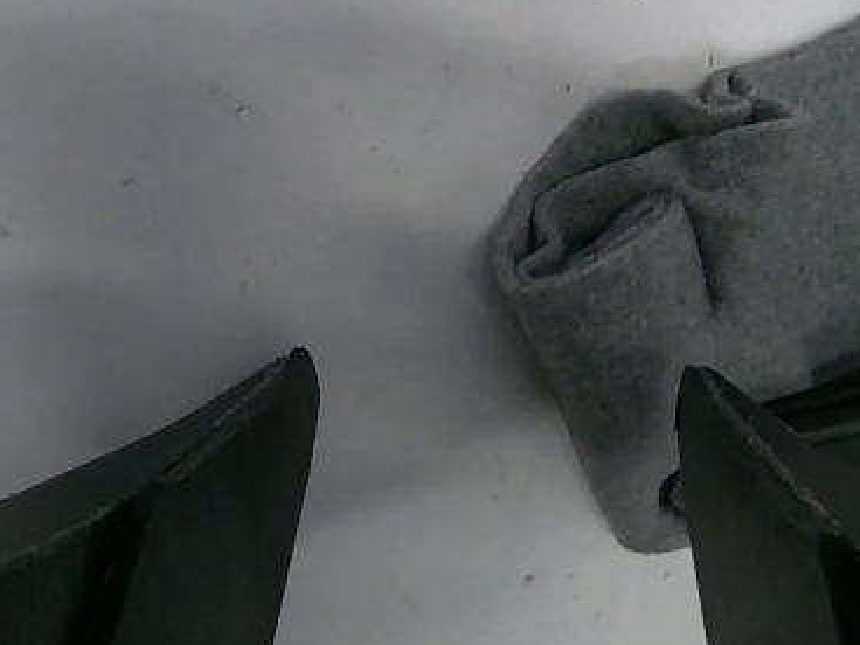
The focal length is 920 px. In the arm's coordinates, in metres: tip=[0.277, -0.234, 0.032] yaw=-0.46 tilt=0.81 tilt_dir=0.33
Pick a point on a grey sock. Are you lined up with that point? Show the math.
Grey sock: pixel (760, 225)
Going straight down, the gripper lands at: (428, 337)
Offset right in the image ≈ 0.078 m
Offset up in the image ≈ 0.011 m
Image right, in the arm's axes = (cos(yaw), sin(yaw)) = (cos(-0.46), sin(-0.46)) = (0.896, -0.444)
Image up, in the arm's axes = (-sin(yaw), cos(yaw)) = (0.444, 0.896)
Move = offset right × image right + offset up × image up = 0.078 × (0.896, -0.444) + 0.011 × (0.444, 0.896) = (0.075, -0.025) m
New position = tip + move = (0.277, -0.234) + (0.075, -0.025) = (0.352, -0.259) m
Distance to move = √(0.075² + (-0.025)²) = 0.079 m
Lined up (within 0.02 m)? 0.079 ≥ 0.02, so no
